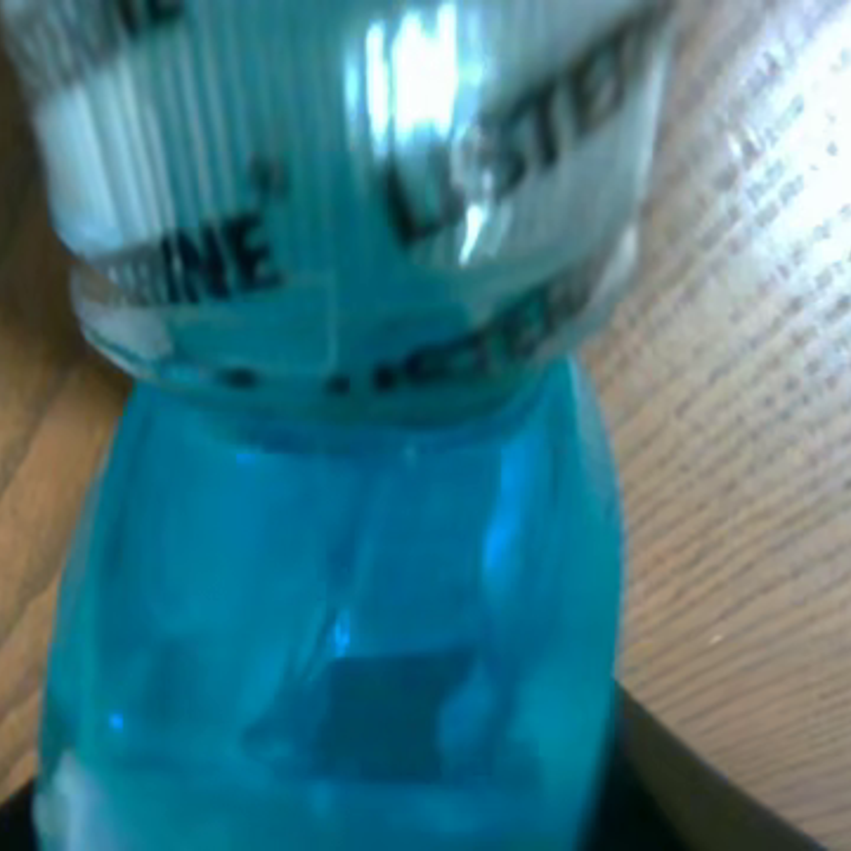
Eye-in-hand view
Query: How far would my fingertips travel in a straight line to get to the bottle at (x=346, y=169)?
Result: 6.4 centimeters
